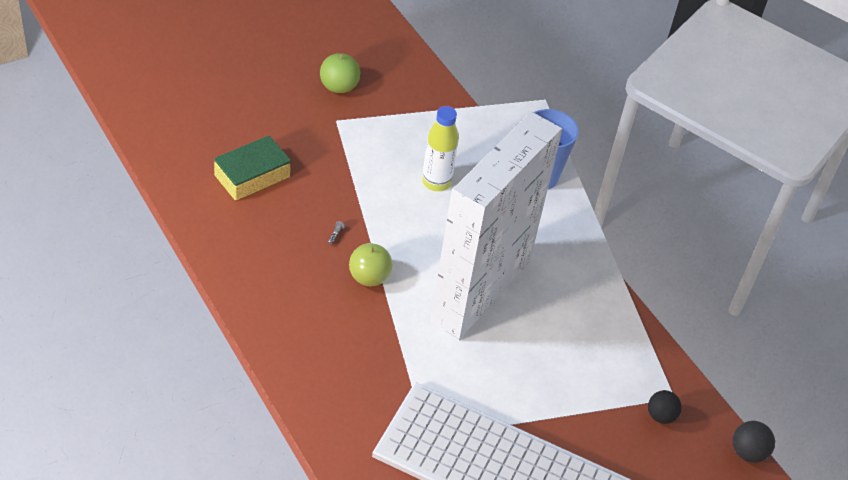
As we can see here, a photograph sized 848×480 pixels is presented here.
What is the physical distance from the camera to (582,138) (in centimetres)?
337.3

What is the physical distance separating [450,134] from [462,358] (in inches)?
13.76

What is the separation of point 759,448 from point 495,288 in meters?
0.429

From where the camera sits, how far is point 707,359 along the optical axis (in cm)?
294.8

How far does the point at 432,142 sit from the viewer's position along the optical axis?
79.44 inches

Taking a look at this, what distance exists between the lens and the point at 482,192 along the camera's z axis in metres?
1.706

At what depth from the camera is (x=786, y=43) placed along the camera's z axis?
9.746ft

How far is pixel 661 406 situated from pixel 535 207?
0.327m

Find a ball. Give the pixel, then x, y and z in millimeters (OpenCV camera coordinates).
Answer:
(664, 406), at (328, 227, 1812)

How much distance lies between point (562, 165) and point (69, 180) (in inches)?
57.93

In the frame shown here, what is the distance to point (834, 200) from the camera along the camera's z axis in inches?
130.49

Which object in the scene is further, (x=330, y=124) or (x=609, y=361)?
(x=330, y=124)

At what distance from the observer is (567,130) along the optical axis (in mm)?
2083

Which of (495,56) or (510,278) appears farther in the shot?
(495,56)

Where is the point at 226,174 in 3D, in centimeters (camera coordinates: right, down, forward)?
(-30.0, -9.9, 202.1)

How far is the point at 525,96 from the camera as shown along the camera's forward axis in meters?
3.455

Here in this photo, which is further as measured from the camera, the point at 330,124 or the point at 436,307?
the point at 330,124

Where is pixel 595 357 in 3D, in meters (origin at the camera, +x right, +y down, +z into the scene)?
(0.246, 0.168, 1.906)
